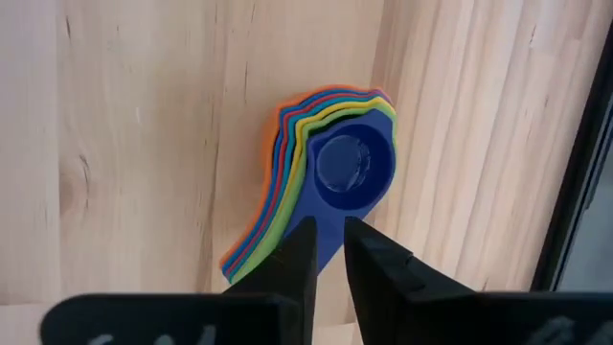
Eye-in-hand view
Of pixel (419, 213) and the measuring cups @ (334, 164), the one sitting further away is pixel (419, 213).
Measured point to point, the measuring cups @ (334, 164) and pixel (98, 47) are 154 mm apart.
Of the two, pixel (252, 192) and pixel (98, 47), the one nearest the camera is pixel (98, 47).
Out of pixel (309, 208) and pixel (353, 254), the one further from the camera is pixel (309, 208).
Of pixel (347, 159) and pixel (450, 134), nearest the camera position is pixel (347, 159).
